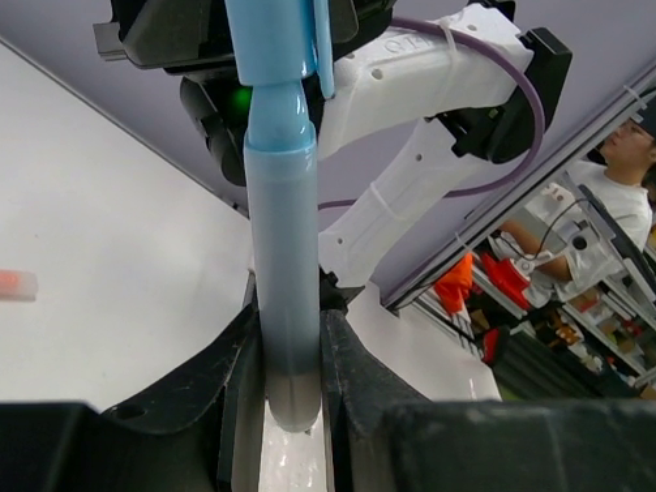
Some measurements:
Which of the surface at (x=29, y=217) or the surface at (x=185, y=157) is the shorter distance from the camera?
the surface at (x=29, y=217)
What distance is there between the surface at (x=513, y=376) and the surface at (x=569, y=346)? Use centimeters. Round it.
108 cm
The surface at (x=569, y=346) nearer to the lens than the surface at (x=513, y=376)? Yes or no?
no
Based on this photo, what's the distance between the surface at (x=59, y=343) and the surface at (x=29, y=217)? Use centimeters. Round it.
15 cm
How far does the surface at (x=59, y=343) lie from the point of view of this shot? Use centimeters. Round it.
43 cm
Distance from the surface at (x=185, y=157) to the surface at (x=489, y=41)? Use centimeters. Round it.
57 cm
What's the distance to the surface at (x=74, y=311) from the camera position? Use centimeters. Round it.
47 cm
